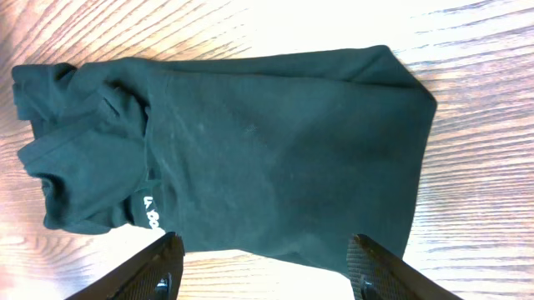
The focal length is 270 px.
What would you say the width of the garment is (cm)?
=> Around 15.7 centimeters.
